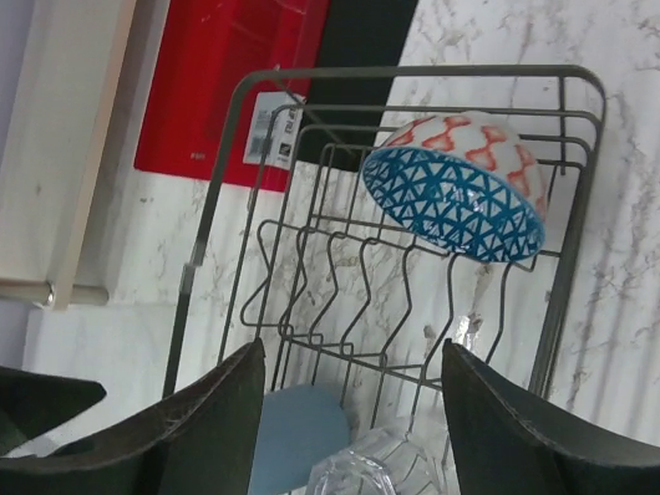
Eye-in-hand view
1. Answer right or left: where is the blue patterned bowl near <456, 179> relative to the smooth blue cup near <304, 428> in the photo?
Right.
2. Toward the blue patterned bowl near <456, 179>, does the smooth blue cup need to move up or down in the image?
Up.
